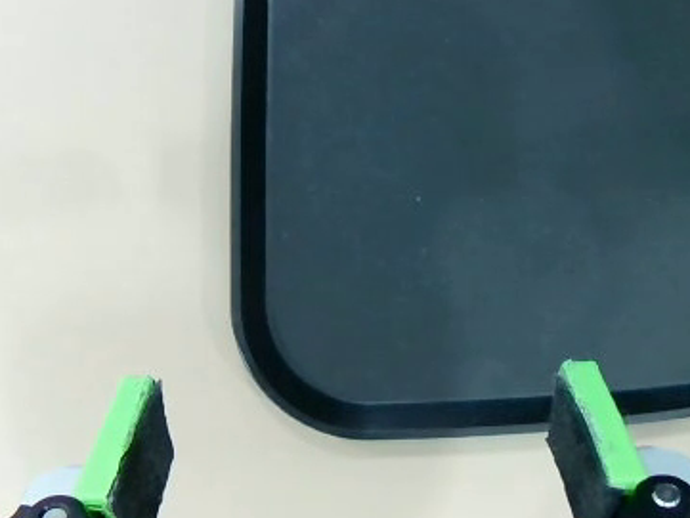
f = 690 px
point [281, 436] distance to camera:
12.3 inches
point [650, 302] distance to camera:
12.3 inches
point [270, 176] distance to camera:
12.2 inches
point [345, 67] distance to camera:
12.2 inches
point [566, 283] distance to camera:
12.2 inches
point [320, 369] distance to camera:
12.2 inches
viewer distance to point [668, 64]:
12.3 inches
